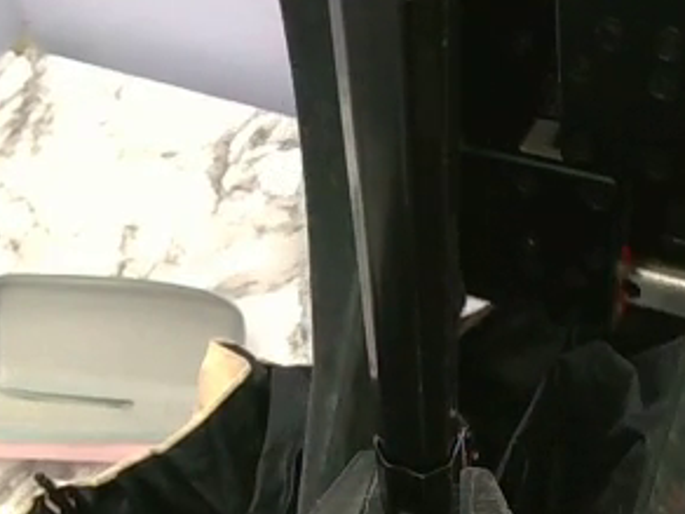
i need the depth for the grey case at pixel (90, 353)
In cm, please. About 65.2 centimeters.
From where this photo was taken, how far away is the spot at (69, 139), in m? About 0.823 meters.
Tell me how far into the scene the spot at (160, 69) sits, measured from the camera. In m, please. About 0.917 meters.
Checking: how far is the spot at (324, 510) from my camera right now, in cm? About 11.6 centimeters.
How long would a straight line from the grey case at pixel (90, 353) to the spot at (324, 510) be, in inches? About 22.2 inches.
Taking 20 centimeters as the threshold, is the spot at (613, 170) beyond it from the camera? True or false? False.
